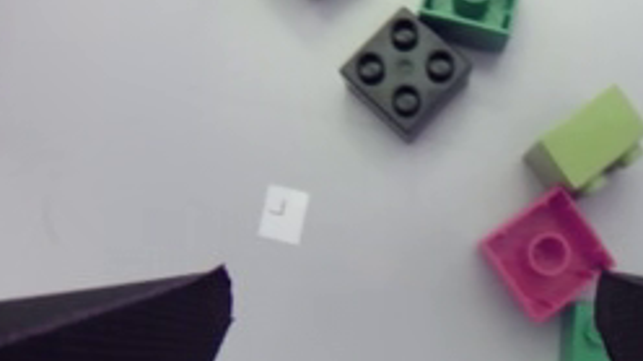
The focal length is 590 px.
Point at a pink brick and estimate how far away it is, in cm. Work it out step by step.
Pixel: (548, 255)
Opposite edges: (518, 213), (577, 296)
Apparent size = √((577 − 518)² + (296 − 213)²) = 102 px
True size ≈ 3.3 cm
Distance = focal length × true size ÷ apparent size = 590 × 3.3 ÷ 102 = 19.1 cm
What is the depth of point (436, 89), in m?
0.189
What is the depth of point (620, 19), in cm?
21.3
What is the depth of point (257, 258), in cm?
19.9
